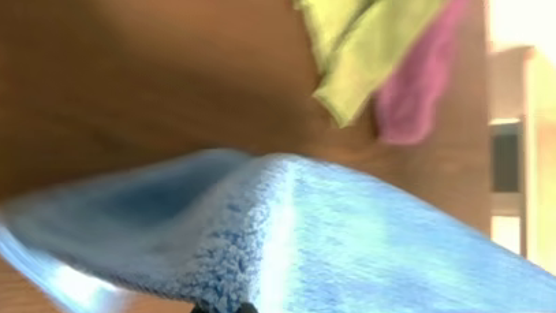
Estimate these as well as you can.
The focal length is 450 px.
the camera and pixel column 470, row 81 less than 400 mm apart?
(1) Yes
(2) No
(2)
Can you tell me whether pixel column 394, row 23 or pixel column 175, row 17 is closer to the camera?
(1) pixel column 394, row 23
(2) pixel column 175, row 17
(2)
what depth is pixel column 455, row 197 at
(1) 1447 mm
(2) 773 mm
(2)
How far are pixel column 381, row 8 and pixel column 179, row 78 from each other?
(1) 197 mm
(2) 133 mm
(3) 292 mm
(3)
